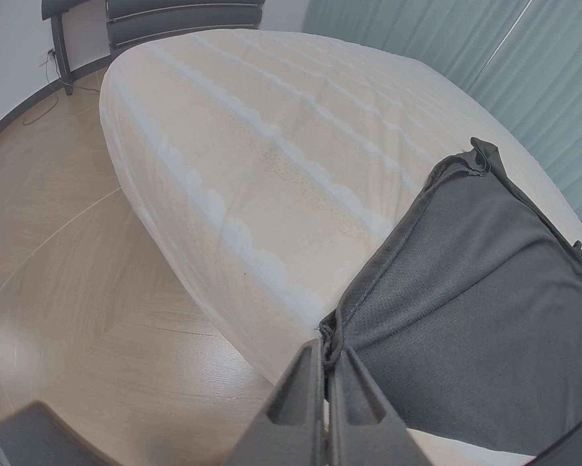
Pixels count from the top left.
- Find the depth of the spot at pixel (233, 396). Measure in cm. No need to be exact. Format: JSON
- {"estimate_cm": 41}
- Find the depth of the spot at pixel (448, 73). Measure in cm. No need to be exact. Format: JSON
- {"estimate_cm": 97}
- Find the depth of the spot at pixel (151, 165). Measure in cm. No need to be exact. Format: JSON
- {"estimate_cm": 16}
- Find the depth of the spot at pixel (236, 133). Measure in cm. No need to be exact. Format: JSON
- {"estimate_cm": 16}
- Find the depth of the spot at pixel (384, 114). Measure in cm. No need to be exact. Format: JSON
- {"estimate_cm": 24}
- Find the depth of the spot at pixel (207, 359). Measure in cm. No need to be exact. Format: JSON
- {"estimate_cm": 44}
